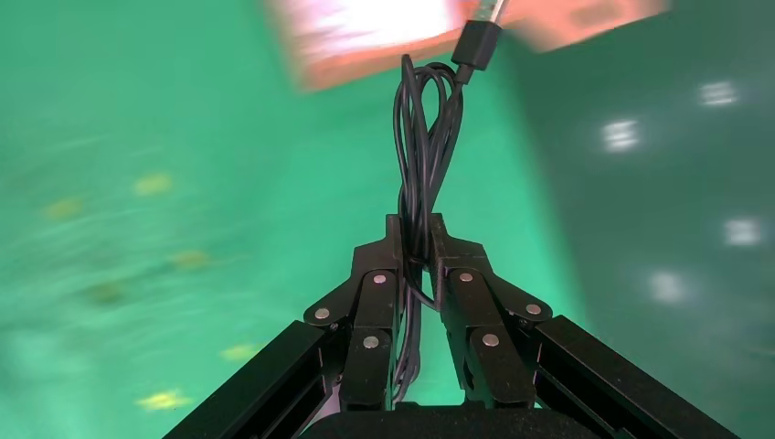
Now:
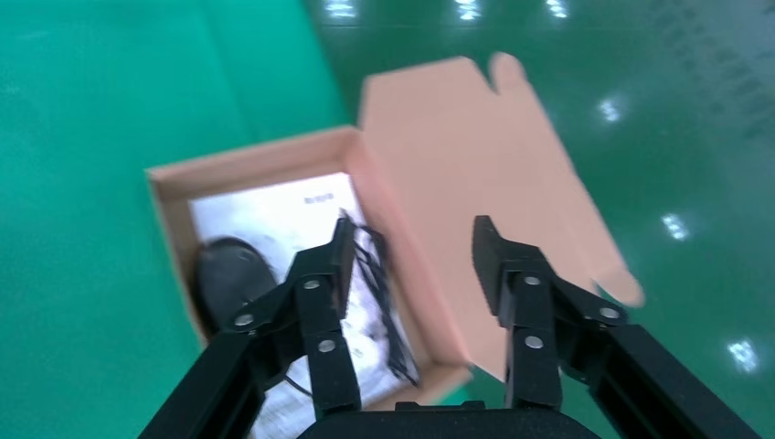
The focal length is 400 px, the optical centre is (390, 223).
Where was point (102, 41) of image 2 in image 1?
out of view
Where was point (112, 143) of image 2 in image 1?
out of view
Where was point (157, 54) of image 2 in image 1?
out of view
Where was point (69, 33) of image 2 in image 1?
out of view
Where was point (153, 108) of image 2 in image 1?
out of view
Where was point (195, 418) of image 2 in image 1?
on the gripper
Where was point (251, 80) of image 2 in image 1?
out of view
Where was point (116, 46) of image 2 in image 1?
out of view
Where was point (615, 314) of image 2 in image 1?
on the gripper
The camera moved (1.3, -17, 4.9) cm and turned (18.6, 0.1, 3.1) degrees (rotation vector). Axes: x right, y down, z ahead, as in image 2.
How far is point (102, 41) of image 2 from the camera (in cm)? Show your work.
Same point in image 1: out of view, so can't triangulate
Depth by eye: about 36.2 cm
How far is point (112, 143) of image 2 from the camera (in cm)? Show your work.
Same point in image 1: out of view, so can't triangulate
Depth by eye: about 33.5 cm
